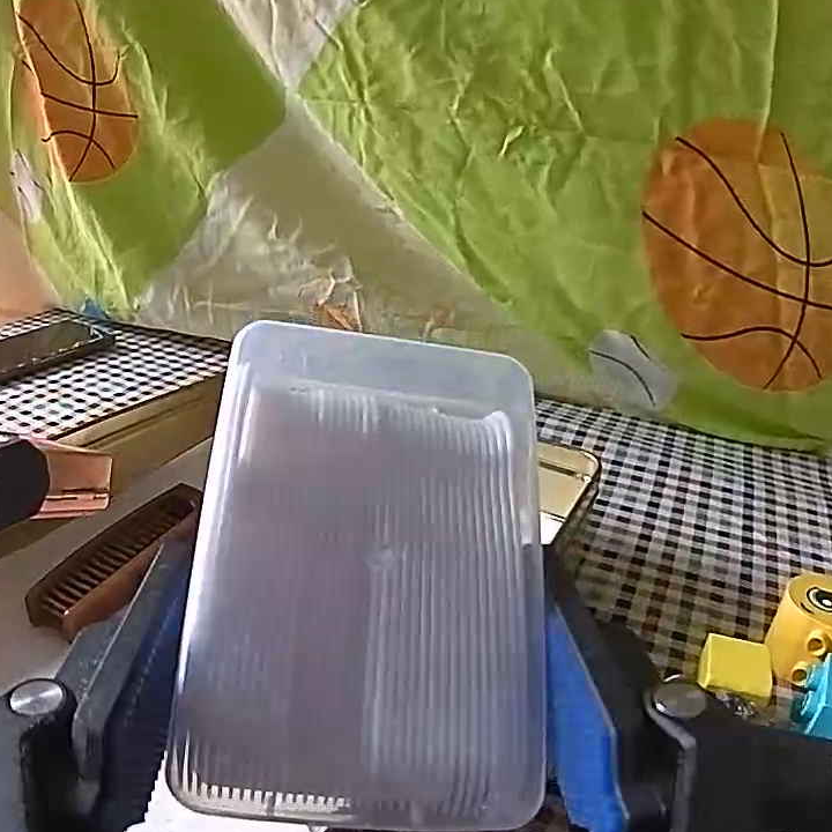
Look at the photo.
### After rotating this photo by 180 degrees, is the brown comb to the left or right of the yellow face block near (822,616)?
right

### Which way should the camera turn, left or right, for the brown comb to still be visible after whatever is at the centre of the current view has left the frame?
left

